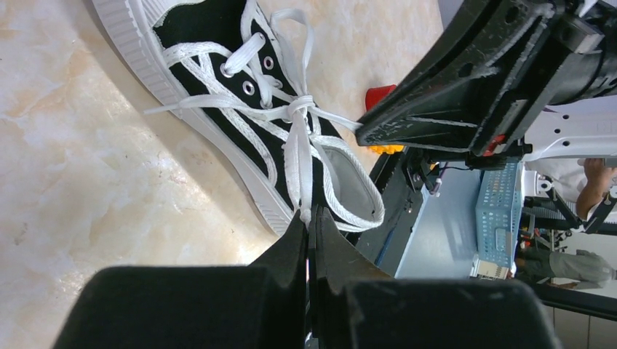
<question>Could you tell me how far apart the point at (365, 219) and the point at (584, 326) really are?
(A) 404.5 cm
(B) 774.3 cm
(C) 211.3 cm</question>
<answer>A</answer>
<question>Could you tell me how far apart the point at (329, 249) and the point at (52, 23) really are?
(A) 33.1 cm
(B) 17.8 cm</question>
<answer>B</answer>
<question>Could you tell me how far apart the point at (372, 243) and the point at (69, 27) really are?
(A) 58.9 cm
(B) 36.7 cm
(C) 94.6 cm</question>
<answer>B</answer>
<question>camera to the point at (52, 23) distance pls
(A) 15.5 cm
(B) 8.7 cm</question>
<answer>A</answer>
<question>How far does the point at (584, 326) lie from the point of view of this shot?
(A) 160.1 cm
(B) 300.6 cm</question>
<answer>B</answer>
